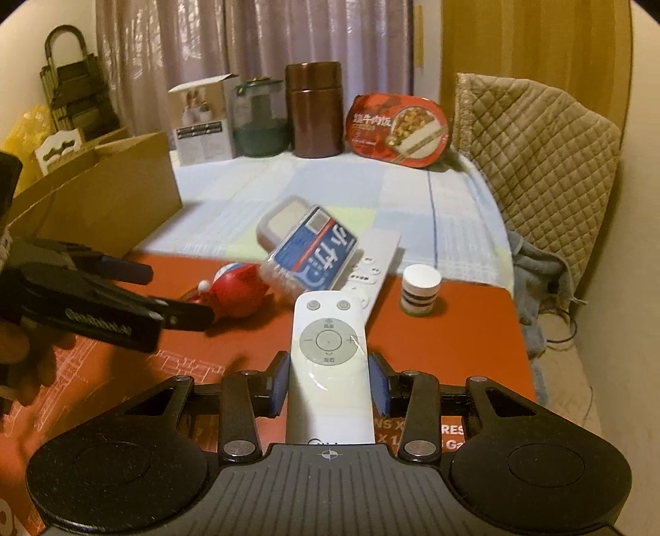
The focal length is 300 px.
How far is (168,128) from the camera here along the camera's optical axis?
58.24 inches

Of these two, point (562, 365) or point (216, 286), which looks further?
point (562, 365)

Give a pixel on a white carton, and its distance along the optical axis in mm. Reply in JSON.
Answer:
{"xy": [202, 123], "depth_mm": 542}

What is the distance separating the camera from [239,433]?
2.47 inches

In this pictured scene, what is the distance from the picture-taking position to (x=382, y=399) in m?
0.10

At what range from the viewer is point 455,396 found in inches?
3.35

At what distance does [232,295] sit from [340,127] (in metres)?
0.46

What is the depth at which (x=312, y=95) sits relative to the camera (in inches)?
19.38

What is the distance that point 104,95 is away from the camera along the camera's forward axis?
1328 mm

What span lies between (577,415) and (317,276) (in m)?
0.61

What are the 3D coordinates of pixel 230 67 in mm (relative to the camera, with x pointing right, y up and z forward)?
(-474, 1051, 1167)

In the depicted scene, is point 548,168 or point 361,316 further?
point 548,168

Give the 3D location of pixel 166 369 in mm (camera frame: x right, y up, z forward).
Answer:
(-130, -68, 217)

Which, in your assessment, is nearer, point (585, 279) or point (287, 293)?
point (287, 293)

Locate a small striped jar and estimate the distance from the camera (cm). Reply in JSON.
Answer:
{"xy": [419, 291], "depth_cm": 23.4}

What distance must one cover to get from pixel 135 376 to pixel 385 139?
525mm

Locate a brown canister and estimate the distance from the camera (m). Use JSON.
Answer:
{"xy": [315, 111], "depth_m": 0.513}

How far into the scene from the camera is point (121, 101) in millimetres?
1383

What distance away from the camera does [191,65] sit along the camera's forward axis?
1212 millimetres

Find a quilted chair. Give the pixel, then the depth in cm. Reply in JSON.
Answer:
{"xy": [540, 140], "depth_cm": 47.1}

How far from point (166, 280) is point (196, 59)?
1565 mm

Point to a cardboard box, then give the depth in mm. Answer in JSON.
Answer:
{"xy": [107, 198], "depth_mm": 296}

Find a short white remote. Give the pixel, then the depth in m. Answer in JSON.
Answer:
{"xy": [329, 358], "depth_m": 0.139}
